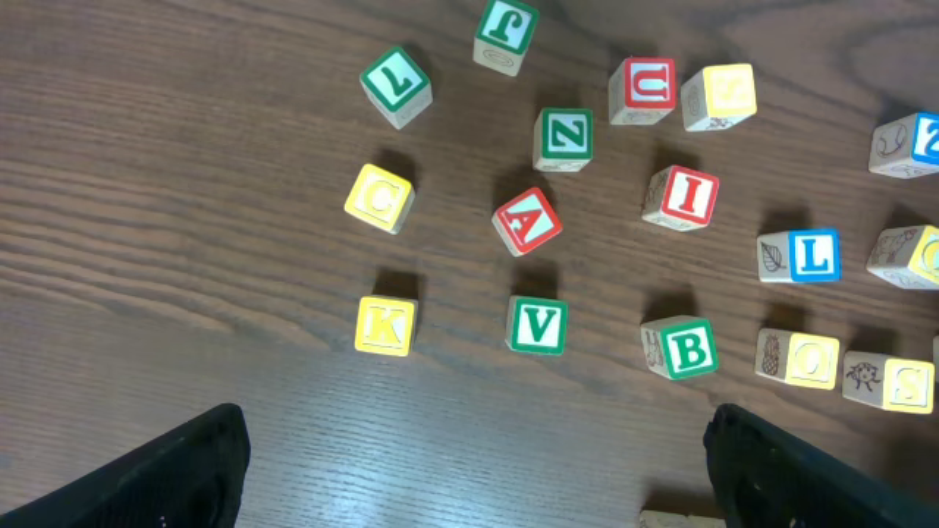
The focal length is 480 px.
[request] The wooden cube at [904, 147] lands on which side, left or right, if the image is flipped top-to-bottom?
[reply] right
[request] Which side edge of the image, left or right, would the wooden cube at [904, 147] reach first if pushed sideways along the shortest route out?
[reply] right
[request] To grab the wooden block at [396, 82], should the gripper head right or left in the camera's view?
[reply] left
